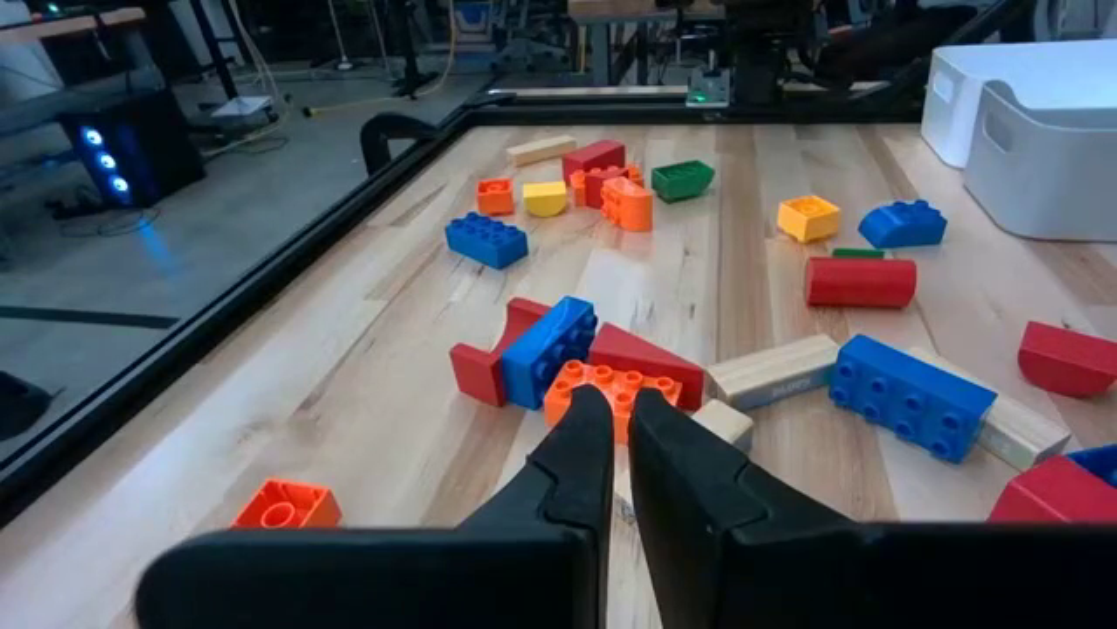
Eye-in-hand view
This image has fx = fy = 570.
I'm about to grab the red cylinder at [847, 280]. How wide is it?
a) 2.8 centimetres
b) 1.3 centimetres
a
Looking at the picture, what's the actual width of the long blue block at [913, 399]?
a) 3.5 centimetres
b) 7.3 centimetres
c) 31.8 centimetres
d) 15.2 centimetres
a
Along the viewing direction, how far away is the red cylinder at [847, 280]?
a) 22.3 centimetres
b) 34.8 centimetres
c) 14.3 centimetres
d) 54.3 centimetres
b
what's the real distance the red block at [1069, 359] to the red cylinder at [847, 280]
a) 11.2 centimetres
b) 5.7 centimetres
a
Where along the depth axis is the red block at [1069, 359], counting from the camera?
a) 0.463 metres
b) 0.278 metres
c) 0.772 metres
b
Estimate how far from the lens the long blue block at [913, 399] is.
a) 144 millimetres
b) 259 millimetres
b
